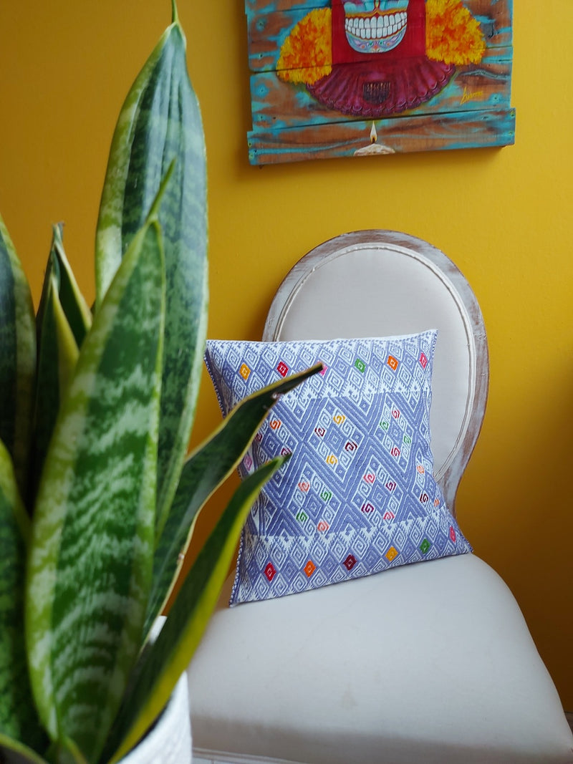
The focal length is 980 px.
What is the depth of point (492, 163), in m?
2.00
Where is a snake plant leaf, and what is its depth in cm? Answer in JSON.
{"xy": [180, 218], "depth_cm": 93.6}
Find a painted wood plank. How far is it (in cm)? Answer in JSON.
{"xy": [386, 136], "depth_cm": 202.6}
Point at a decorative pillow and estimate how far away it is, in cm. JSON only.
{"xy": [339, 462], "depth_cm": 155.8}
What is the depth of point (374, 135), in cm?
203.0
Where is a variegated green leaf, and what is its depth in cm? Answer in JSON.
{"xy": [53, 354], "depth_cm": 90.2}
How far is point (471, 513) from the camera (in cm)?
210.5
